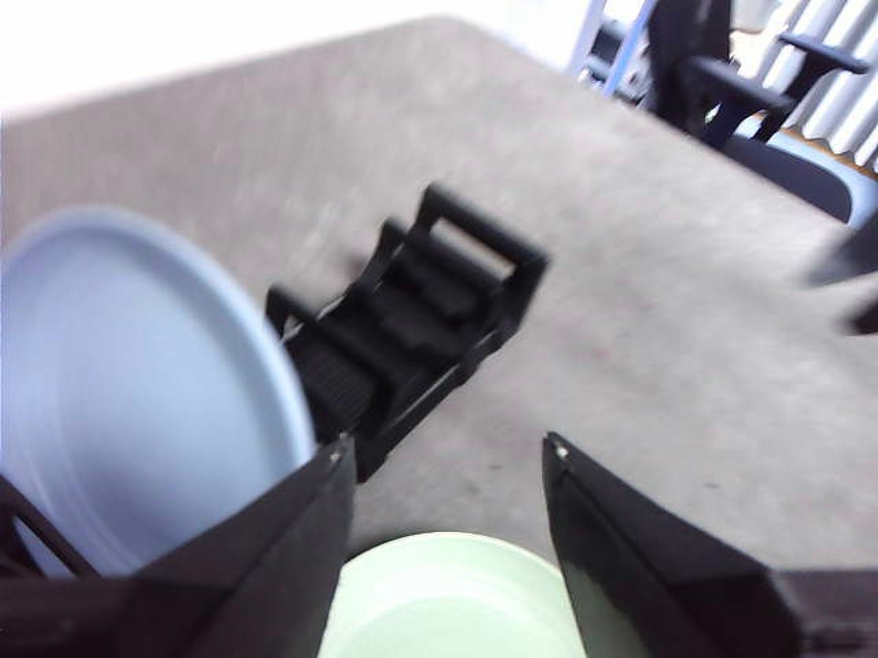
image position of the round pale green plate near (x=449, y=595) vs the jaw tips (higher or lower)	lower
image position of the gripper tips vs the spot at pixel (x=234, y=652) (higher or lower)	higher
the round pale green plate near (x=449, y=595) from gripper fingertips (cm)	25.2
